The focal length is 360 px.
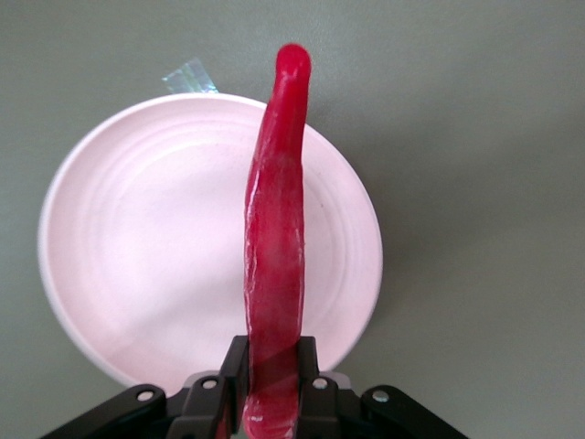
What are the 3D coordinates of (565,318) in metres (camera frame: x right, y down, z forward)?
(0.202, 0.071, 0.263)

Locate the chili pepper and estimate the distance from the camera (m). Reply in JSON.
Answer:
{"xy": [274, 248], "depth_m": 0.138}

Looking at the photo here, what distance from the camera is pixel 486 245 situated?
24.5cm

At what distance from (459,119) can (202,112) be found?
0.157m

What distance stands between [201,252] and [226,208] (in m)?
0.034

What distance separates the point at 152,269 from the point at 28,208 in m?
0.089

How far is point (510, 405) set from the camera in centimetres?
28.4

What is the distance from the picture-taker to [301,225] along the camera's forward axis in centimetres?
14.3

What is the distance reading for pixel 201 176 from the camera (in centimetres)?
21.8

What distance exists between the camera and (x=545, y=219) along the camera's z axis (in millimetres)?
240

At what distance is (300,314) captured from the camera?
0.482 feet

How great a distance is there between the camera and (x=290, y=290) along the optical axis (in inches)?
5.58

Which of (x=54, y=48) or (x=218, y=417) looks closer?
(x=218, y=417)

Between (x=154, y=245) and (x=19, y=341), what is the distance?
0.440 ft

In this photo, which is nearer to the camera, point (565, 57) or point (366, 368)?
point (565, 57)

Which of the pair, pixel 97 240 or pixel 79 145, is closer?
pixel 79 145

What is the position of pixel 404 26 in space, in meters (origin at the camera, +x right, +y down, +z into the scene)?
(0.064, -0.115, 0.205)

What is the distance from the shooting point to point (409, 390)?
27.6cm
